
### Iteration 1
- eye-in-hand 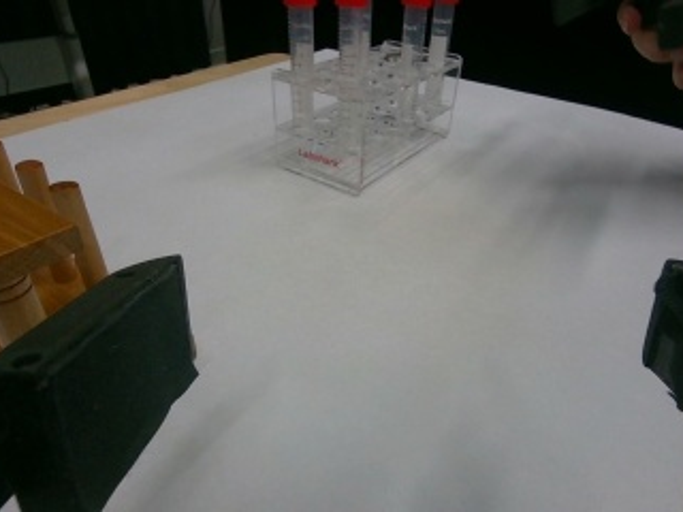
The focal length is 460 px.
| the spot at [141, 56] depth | 88.8 in |
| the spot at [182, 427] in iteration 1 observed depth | 7.1 in |

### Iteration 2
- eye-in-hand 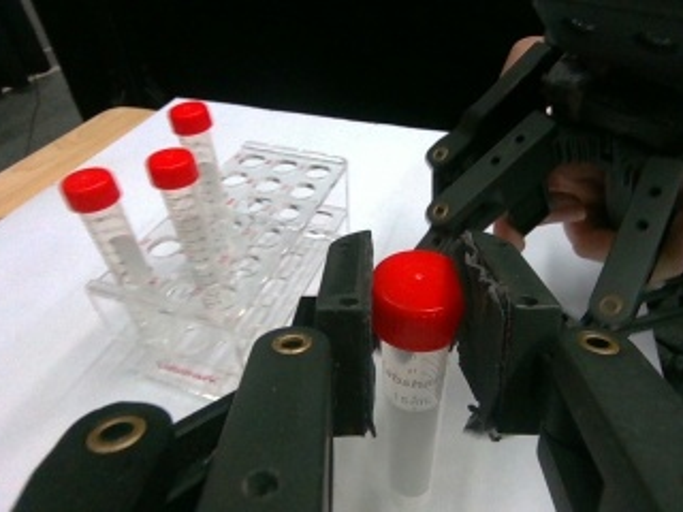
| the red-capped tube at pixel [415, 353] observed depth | 3.5 in |
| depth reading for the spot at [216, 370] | 9.7 in |
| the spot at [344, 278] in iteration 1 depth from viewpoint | 10.2 in |
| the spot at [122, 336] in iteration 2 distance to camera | 11.7 in |

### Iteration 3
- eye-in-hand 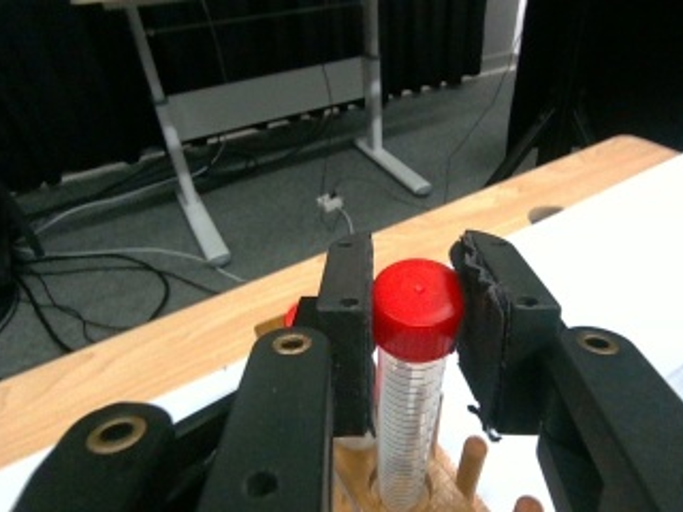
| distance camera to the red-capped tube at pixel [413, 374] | 3.6 in |

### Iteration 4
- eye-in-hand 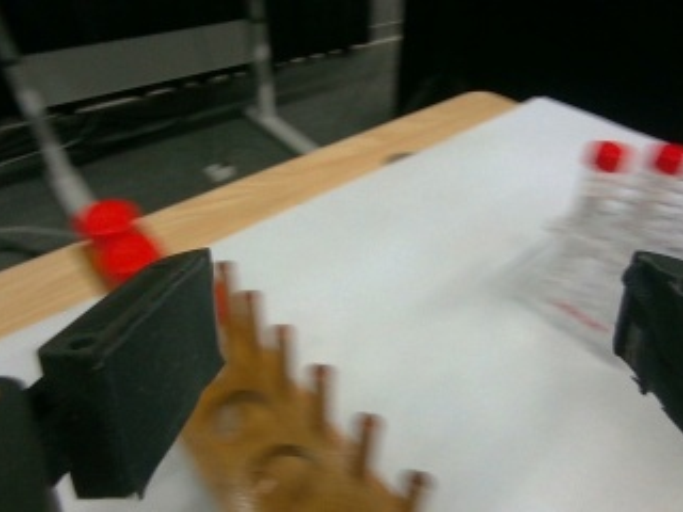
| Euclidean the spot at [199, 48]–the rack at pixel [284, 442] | 64.7 in |
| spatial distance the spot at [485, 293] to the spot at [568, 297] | 2.3 in |
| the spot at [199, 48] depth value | 62.9 in |

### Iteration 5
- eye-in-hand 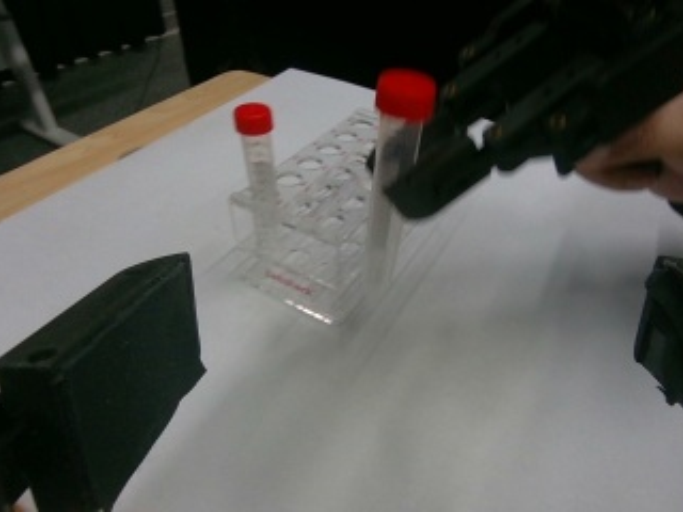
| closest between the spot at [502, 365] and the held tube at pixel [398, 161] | the held tube at pixel [398, 161] |
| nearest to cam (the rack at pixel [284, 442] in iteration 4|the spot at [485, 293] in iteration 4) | the rack at pixel [284, 442] in iteration 4 |

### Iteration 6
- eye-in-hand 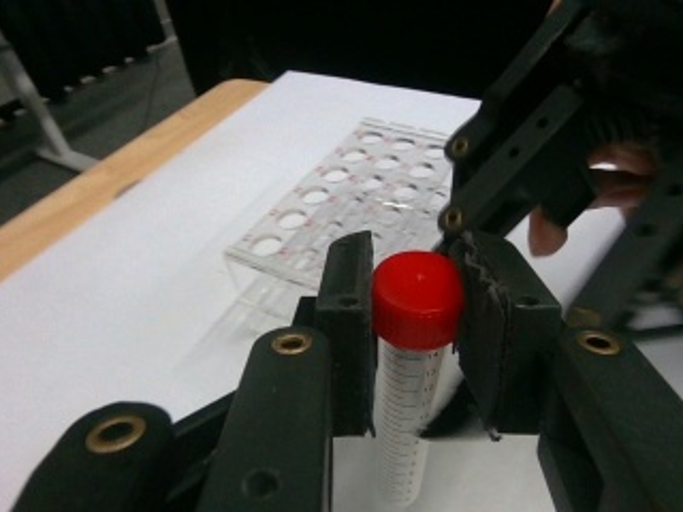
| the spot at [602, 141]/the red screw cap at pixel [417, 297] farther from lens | the spot at [602, 141] |
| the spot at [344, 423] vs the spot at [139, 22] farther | the spot at [139, 22] |
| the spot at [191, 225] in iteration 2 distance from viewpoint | 8.9 in |
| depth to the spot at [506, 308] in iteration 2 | 2.9 in |
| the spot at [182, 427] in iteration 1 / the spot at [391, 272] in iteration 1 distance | 5.3 in |
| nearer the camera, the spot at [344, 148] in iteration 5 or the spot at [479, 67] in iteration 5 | the spot at [479, 67] in iteration 5 |
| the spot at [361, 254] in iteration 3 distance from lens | 3.6 in |
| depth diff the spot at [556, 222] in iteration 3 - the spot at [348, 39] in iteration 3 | -59.7 in |
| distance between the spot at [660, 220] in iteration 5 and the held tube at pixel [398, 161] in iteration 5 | 13.6 in |
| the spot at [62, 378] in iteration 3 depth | 13.8 in |
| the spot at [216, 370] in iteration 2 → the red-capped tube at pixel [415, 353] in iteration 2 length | 7.1 in |
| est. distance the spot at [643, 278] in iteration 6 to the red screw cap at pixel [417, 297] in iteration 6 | 1.9 in |
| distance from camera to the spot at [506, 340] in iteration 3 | 2.9 in |
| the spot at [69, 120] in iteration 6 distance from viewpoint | 74.7 in |
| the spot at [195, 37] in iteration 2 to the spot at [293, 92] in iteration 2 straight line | 12.1 in |
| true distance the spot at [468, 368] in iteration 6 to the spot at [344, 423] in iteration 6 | 1.1 in |
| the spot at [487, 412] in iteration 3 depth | 3.1 in |
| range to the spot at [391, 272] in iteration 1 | 10.4 in |
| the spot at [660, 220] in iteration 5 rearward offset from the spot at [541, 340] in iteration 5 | 3.9 in |
